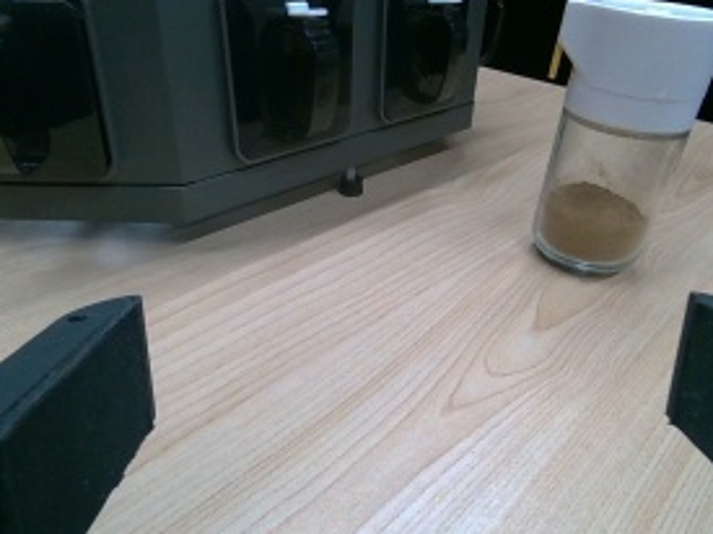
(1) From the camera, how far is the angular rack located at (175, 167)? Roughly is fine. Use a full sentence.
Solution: The angular rack located at (175, 167) lies at roughly 27 cm from the camera.
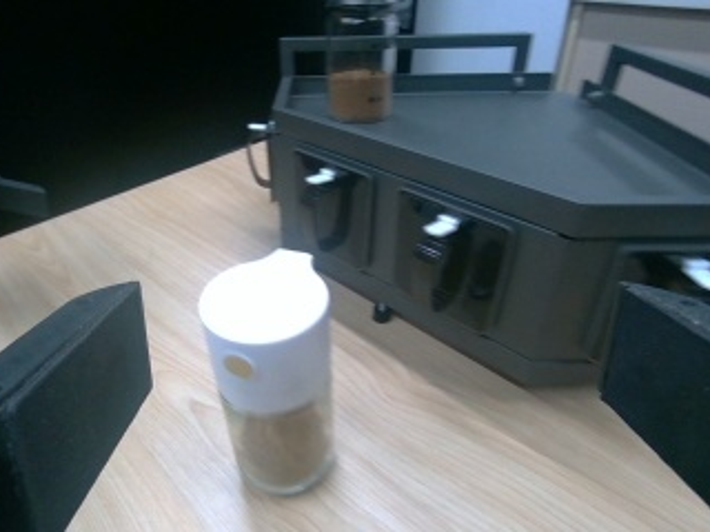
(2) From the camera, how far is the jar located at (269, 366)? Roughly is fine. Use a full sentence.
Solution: The jar located at (269, 366) lies at roughly 22 cm from the camera.
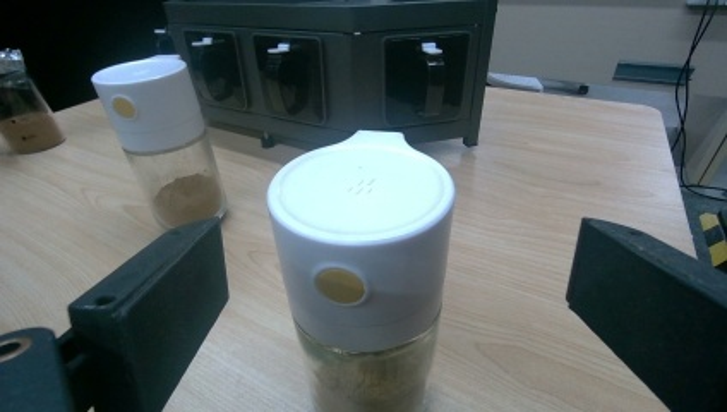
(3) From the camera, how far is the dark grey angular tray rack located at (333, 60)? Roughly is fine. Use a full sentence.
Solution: The dark grey angular tray rack located at (333, 60) lies at roughly 34 cm from the camera.
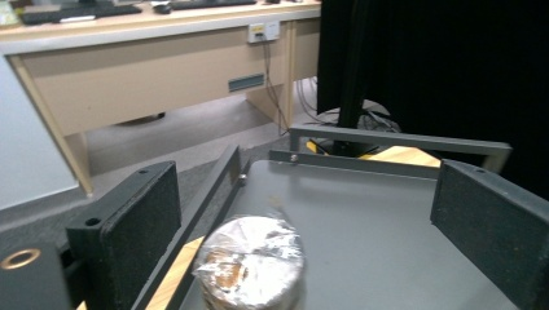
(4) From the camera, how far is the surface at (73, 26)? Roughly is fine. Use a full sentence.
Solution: The surface at (73, 26) lies at roughly 111 cm from the camera.
